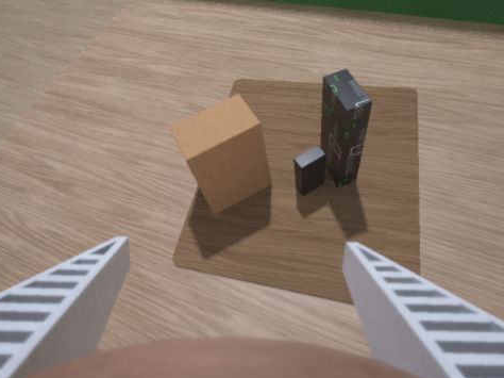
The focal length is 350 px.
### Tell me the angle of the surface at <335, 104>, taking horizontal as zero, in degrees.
89 degrees

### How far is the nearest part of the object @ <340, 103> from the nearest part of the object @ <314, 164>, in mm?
13 millimetres

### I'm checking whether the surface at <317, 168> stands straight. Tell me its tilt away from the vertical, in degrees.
0 degrees

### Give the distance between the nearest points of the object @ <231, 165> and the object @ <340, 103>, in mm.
80 millimetres

